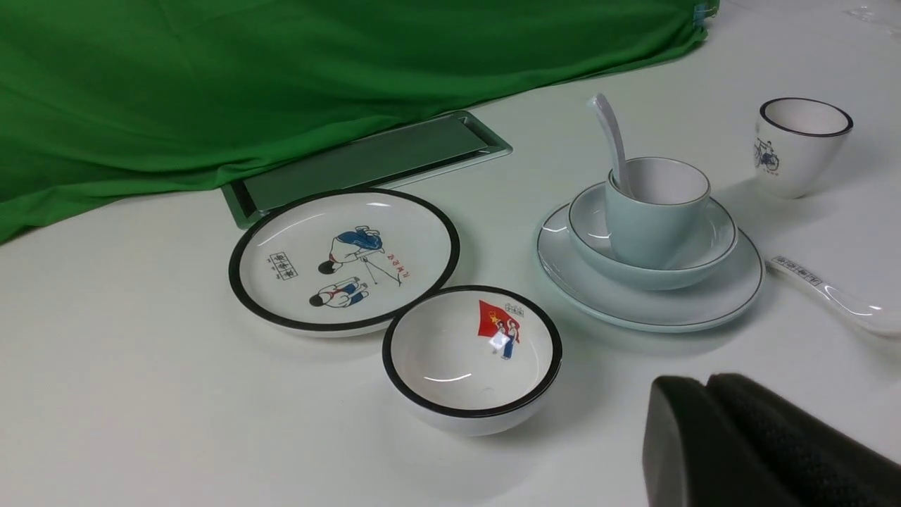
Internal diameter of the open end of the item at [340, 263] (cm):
17.5
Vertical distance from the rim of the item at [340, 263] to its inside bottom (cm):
1.7
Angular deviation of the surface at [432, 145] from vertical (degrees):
90
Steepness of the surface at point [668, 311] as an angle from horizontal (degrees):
2
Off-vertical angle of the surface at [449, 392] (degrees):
60
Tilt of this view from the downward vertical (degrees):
51
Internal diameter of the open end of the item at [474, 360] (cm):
10.6
